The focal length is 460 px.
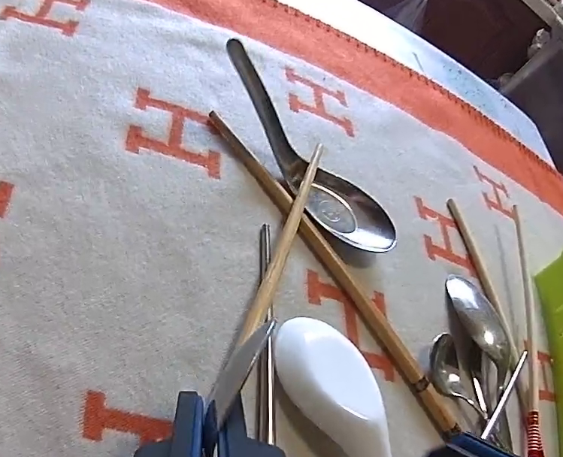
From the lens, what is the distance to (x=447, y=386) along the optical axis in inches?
8.35

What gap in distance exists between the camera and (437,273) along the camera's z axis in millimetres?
255

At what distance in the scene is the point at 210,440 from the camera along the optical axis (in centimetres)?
10.1

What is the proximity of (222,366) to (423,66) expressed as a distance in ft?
1.238

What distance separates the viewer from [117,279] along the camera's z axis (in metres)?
0.159

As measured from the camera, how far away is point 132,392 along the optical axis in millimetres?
141

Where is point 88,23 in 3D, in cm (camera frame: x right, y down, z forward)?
(-10.3, -11.8, 22.6)

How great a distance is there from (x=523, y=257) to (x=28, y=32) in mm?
363

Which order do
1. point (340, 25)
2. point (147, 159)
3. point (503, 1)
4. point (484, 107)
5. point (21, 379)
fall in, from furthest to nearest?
point (503, 1) → point (484, 107) → point (340, 25) → point (147, 159) → point (21, 379)

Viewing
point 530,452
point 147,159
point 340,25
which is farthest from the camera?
point 340,25

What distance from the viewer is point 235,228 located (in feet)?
0.651

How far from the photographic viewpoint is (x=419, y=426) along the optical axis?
0.194 m

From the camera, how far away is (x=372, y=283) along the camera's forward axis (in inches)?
8.80

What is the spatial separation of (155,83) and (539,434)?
0.291 metres

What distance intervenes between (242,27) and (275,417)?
0.245 metres

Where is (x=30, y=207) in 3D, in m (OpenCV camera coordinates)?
(-0.094, -0.010, 0.156)

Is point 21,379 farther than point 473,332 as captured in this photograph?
No

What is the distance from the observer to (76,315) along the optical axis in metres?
0.145

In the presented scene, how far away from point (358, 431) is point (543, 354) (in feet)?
0.661

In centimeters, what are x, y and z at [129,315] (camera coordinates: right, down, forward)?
(-5.3, 3.0, 15.5)

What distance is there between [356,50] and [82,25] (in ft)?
0.715

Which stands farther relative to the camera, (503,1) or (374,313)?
(503,1)

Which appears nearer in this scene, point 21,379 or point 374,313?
point 21,379
